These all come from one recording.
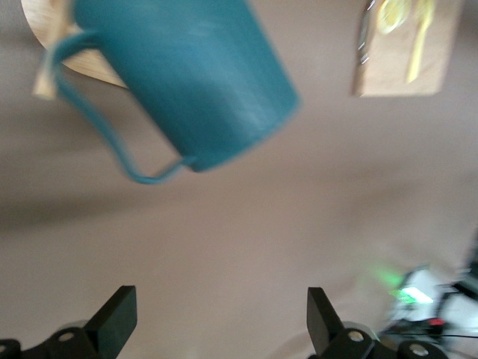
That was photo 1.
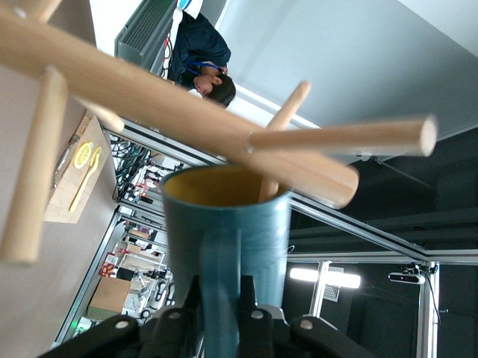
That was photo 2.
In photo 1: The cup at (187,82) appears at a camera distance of 17 centimeters.
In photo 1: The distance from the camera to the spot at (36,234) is 35 centimeters.
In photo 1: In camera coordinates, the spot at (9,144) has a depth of 31 centimeters.
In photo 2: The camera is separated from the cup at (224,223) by 13 centimeters.
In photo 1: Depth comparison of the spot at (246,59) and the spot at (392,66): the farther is the spot at (392,66).
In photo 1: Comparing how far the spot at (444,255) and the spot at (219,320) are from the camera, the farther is the spot at (444,255).
